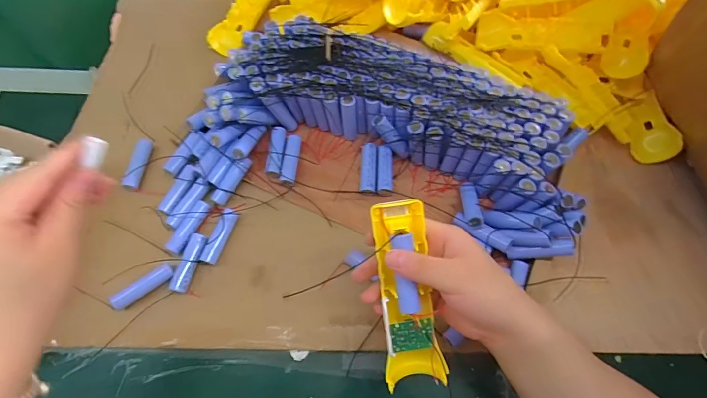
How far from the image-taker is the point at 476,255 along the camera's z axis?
0.954 feet

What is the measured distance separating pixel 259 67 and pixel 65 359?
385 millimetres

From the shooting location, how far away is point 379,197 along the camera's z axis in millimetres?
445

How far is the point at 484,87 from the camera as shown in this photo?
0.439 metres

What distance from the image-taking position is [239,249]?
1.393 ft

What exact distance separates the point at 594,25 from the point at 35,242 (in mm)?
603

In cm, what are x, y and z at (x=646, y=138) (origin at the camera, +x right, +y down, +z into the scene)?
(38.3, -7.9, 48.6)

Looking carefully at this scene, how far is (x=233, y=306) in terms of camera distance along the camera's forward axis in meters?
0.412

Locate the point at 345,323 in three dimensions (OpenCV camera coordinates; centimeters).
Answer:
(-0.8, 13.4, 39.8)

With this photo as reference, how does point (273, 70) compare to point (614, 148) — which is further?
point (614, 148)

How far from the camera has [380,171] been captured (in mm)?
450

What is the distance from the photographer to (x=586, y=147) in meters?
0.502

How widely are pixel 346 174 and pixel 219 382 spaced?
10.67 inches

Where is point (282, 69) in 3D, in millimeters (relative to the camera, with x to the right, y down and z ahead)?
(-86, -157, 451)

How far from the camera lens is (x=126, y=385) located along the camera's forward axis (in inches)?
14.92

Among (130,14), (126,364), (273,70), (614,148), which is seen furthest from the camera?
(130,14)

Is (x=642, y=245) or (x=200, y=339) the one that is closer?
(x=200, y=339)

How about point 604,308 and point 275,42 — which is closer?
point 604,308

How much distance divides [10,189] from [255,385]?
0.938 ft

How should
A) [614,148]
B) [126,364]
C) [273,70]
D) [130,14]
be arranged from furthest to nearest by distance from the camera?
[130,14]
[614,148]
[273,70]
[126,364]

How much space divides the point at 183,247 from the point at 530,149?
40.1 centimetres

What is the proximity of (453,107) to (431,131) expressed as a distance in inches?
1.60

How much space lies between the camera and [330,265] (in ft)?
1.408
